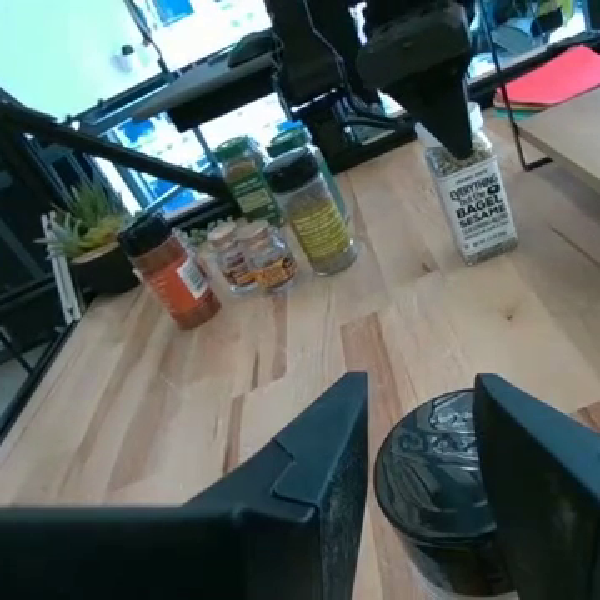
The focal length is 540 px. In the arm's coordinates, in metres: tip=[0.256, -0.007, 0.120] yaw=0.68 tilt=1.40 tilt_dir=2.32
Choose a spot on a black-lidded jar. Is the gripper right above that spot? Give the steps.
Black-lidded jar: pixel (439, 490)
Spot straight below the gripper: (458, 471)
Offset right in the picture ≈ -0.005 m
Offset up in the picture ≈ -0.004 m
Picture right, in the arm's axes = (cos(yaw), sin(yaw)) = (cos(0.68), sin(0.68)) = (0.778, 0.629)
Picture up, in the arm's axes = (-sin(yaw), cos(yaw)) = (-0.629, 0.778)
Move = offset right · picture right + offset up · picture up = -0.005 · (0.778, 0.629) + (-0.004) · (-0.629, 0.778) = (-0.001, -0.006) m
Goal = tip + move = (0.256, -0.007) + (-0.001, -0.006) = (0.255, -0.013) m
Distance to move = √((-0.001)² + (-0.006)²) = 0.006 m
Lined up (within 0.02 m)? 0.006 < 0.02, so yes
